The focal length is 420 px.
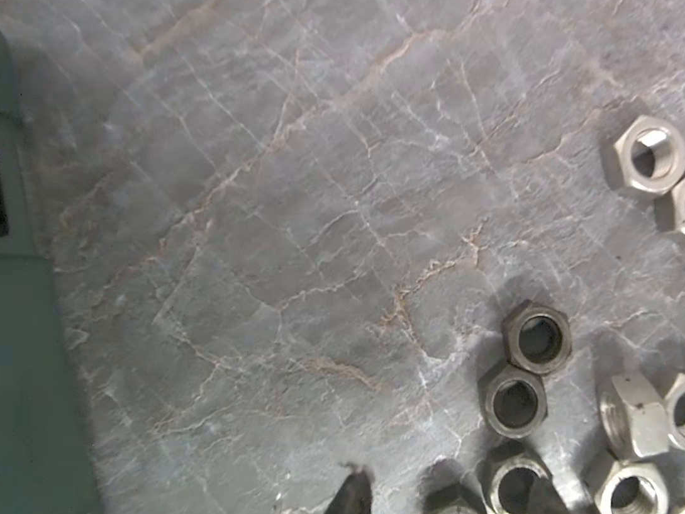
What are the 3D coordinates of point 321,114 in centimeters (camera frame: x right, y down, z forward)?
(-0.5, -4.4, 14.4)

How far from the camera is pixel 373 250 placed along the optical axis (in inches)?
5.57

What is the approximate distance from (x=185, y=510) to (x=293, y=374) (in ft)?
0.171

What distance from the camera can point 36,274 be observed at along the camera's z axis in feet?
0.496

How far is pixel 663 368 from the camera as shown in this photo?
12.5 centimetres

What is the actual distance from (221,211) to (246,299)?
28 millimetres

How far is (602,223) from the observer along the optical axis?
129 millimetres

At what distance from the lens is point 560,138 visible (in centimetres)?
13.1

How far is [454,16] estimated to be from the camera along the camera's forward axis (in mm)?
137

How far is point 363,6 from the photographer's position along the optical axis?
0.467 ft

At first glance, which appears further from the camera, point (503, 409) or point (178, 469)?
point (178, 469)

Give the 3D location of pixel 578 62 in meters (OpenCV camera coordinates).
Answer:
(0.081, -0.063, 0.130)

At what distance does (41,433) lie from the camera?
0.140 m

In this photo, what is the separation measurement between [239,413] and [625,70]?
6.66 inches

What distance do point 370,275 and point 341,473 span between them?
62 mm

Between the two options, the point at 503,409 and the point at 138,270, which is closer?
the point at 503,409

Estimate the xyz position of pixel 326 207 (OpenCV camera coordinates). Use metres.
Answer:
(-0.003, -0.015, 0.144)

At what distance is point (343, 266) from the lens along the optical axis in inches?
5.64

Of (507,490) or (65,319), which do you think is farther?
(65,319)

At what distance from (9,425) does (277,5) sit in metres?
0.133

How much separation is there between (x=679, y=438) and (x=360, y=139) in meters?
0.140
